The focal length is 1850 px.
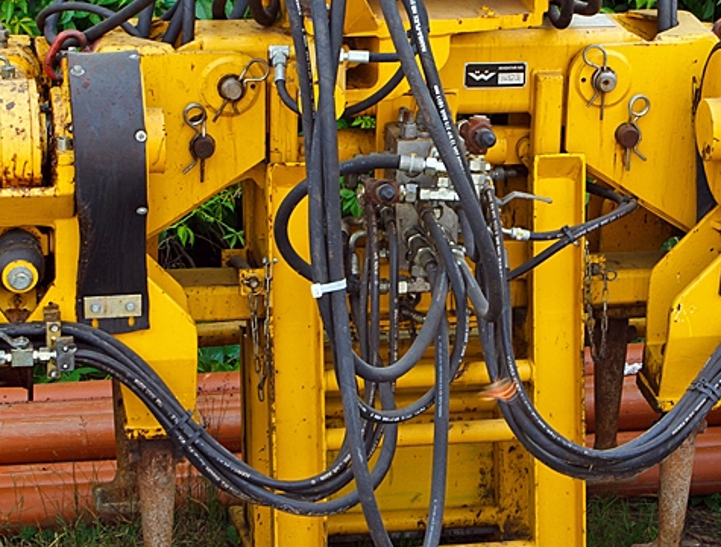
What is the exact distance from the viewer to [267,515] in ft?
16.9

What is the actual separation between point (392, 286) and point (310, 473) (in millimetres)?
629

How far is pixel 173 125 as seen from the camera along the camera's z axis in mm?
4726

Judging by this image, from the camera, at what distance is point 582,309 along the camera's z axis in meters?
4.96

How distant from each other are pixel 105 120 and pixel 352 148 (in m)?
0.78

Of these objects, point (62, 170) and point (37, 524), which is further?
point (37, 524)

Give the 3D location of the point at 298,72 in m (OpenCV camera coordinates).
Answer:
(-0.14, -0.45, 4.14)

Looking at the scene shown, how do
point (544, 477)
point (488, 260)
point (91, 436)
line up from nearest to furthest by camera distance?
point (488, 260)
point (544, 477)
point (91, 436)

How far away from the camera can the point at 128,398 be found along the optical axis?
4719 millimetres

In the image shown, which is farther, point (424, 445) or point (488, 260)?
point (424, 445)

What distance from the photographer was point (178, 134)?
4.73m

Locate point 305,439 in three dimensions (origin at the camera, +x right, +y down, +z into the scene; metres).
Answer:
(-0.14, 0.43, 4.87)

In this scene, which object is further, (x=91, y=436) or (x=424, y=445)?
(x=91, y=436)

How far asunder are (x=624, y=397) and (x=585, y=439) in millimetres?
730

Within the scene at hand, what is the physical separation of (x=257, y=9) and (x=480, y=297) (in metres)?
1.23

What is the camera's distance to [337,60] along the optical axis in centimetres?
397

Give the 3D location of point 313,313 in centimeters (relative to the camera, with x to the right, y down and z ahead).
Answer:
(-12, 10, 483)

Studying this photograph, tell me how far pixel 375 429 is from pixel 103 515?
1180mm

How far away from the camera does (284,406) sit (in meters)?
4.85

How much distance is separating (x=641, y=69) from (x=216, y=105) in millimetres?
1115

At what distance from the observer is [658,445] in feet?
15.1

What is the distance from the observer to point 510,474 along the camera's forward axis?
5209 mm

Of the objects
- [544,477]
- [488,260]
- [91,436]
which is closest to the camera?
[488,260]
